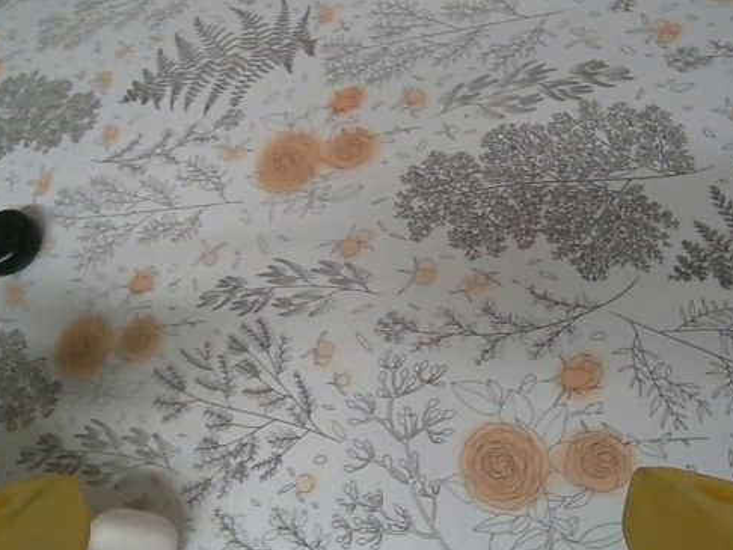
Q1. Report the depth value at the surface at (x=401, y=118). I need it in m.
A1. ~0.364 m

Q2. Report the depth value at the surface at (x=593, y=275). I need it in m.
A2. ~0.295 m

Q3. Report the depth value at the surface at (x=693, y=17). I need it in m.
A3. ~0.336 m

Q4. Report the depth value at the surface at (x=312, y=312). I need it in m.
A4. ~0.329 m

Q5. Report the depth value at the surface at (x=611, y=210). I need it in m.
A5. ~0.306 m

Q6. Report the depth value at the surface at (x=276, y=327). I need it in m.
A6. ~0.331 m

